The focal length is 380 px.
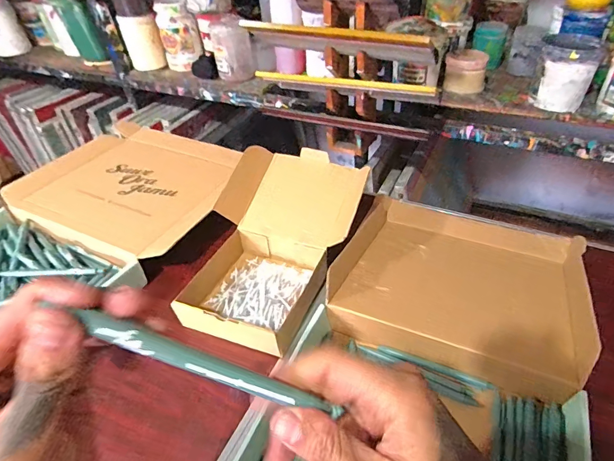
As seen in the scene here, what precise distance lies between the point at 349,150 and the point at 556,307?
1.649 ft

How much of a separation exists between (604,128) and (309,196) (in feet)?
1.981

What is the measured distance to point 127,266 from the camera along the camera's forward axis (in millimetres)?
576

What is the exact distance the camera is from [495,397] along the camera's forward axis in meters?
0.413

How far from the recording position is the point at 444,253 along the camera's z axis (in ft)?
1.955

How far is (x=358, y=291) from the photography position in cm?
51.4

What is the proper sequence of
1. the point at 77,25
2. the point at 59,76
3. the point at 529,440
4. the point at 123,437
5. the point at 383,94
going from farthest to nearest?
the point at 59,76
the point at 77,25
the point at 383,94
the point at 123,437
the point at 529,440

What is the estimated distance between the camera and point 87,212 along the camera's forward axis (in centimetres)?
66.9

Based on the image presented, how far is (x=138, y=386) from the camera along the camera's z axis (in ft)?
1.492

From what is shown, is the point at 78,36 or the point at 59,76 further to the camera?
the point at 59,76

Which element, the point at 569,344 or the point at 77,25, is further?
the point at 77,25

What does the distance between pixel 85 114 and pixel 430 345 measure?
46.97 inches

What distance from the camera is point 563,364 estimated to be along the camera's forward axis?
0.403m

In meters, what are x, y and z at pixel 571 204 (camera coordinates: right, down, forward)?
(1.049, -0.103, 1.425)

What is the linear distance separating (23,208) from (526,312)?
80.0 centimetres

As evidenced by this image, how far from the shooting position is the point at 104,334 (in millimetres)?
176

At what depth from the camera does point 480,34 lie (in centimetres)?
92.2

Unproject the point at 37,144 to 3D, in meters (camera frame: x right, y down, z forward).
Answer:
(-0.833, -0.269, 1.291)

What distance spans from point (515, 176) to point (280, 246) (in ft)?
4.008

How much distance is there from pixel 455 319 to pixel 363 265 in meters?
0.149

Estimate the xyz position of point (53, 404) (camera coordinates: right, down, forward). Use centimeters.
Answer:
(-10.6, 7.4, 17.5)

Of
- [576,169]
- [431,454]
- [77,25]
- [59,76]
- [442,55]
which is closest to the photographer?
[431,454]

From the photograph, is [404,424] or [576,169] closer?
[404,424]
